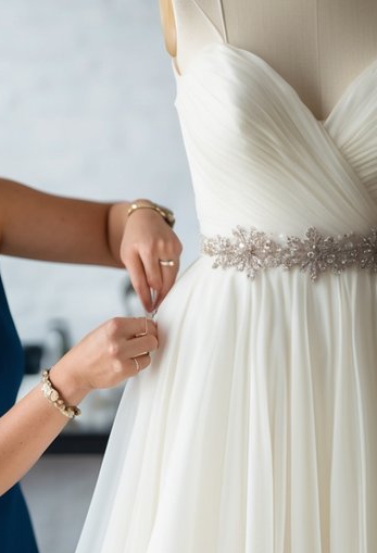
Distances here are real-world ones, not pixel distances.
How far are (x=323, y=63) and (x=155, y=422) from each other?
1.62 ft

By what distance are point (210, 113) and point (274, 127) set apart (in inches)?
3.3

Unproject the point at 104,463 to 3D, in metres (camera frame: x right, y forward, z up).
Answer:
(-0.11, 1.52, -0.24)

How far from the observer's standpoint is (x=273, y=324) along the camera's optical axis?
1411 mm

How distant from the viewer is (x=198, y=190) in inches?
61.1

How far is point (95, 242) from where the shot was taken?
2.22m

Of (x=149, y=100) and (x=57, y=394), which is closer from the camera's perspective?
(x=57, y=394)

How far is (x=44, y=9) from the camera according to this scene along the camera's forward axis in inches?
156

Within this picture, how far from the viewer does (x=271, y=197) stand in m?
1.46

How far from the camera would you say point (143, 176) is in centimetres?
401

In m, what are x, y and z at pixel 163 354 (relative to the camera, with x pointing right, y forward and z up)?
(-0.03, 1.49, -0.10)

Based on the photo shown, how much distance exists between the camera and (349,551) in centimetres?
131

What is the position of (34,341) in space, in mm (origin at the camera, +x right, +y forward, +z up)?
(-532, 4040, -225)

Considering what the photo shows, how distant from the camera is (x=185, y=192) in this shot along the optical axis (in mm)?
4032

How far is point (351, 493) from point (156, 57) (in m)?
2.85

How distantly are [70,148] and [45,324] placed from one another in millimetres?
606

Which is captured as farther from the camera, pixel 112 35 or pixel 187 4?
pixel 112 35

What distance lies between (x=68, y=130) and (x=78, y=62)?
0.74 feet

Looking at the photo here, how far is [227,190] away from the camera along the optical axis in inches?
58.8

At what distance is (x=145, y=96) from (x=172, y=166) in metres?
0.25

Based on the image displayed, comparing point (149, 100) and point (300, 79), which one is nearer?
point (300, 79)
